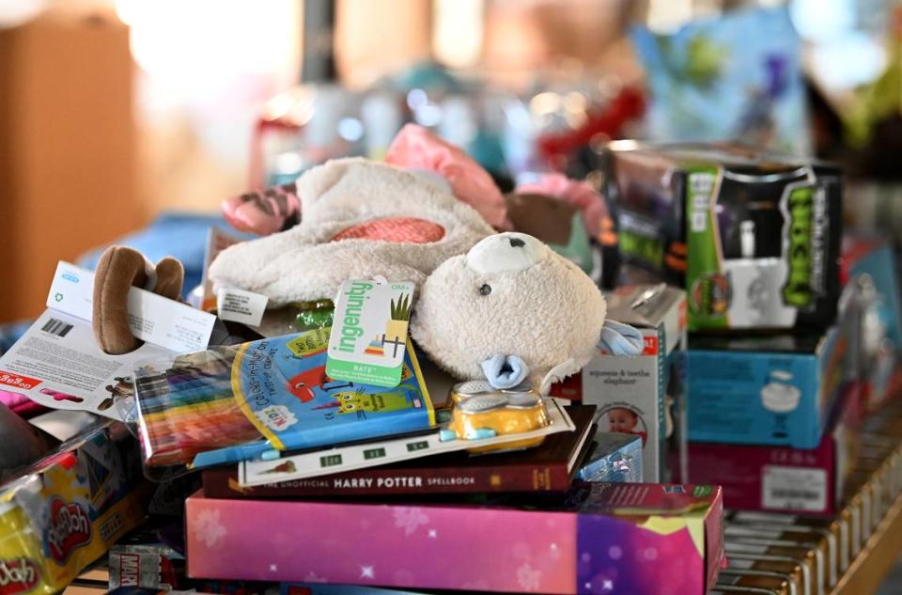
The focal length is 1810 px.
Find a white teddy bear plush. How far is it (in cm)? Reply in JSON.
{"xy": [353, 234], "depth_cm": 118.9}
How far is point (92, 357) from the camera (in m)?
1.114
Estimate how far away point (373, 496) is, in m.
1.023
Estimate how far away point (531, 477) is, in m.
1.008
